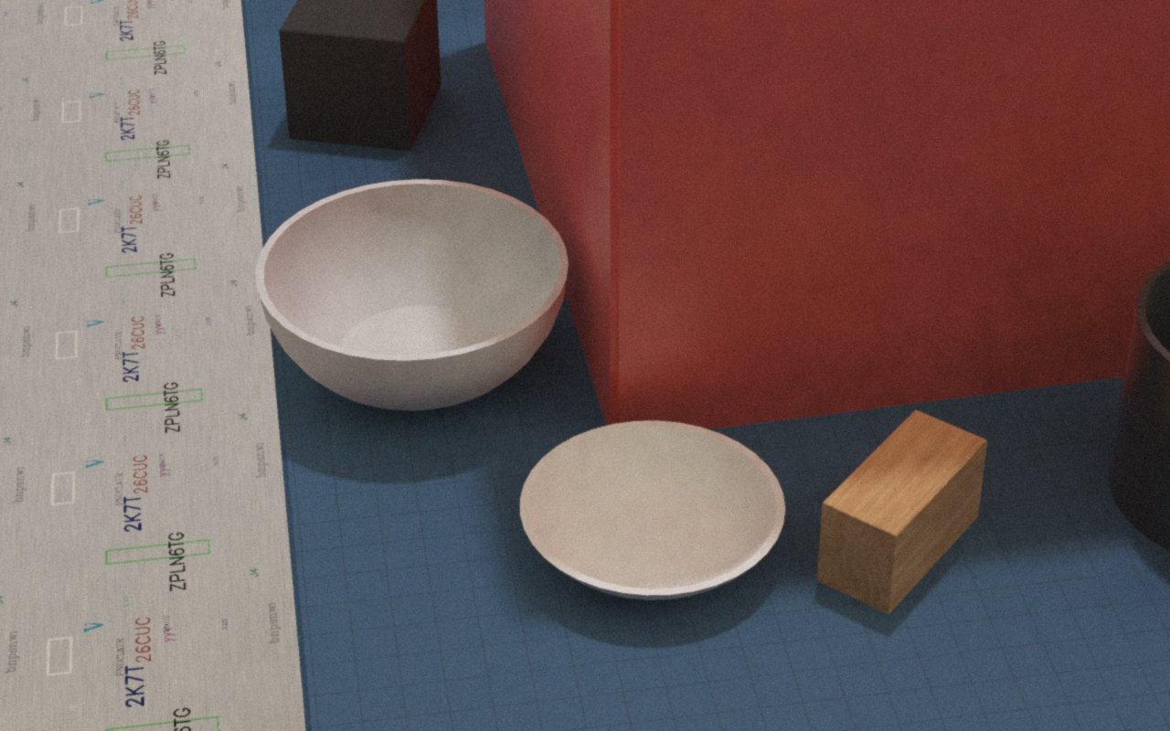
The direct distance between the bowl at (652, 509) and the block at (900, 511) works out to 0.095 m.
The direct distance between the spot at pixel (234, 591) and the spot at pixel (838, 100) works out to 1.171 m.
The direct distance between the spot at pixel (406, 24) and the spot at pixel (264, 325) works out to 1.175 m.
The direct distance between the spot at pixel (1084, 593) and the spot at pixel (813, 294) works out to 0.142 m.
